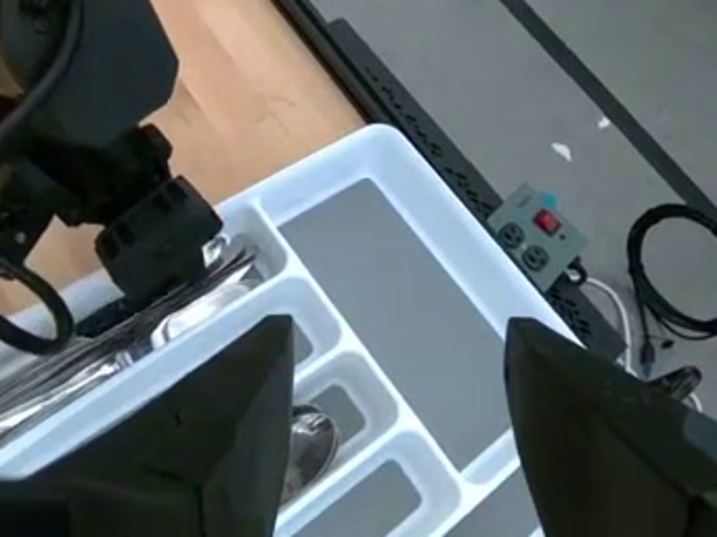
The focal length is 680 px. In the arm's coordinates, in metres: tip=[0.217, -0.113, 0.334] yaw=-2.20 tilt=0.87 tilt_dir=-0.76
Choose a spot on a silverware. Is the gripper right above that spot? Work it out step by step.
Silverware: at (315, 433)
Where the gripper would land: (270, 524)
Error right in the image ≈ 0.022 m
Error up in the image ≈ 0.048 m
Image right, in the arm's axes = (cos(yaw), sin(yaw)) = (cos(-2.20), sin(-2.20)) = (-0.589, -0.808)
Image up, in the arm's axes = (-sin(yaw), cos(yaw)) = (0.808, -0.589)
Move = error right × image right + error up × image up = 0.022 × (-0.589, -0.808) + 0.048 × (0.808, -0.589) = (0.026, -0.046) m
Target = tip + move = (0.217, -0.113) + (0.026, -0.046) = (0.243, -0.159) m
Length of the move = √(0.026² + (-0.046)²) = 0.053 m
Lined up (within 0.02 m)? 0.053 ≥ 0.02, so no
